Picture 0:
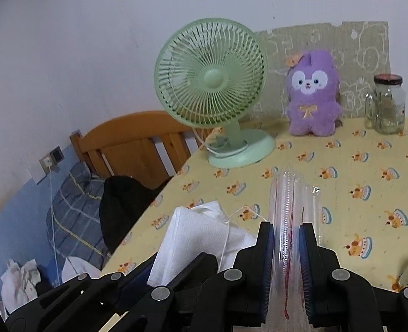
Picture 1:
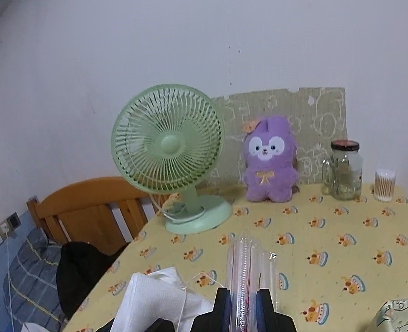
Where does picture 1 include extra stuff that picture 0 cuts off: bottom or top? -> Top.
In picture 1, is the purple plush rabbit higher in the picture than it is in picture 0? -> No.
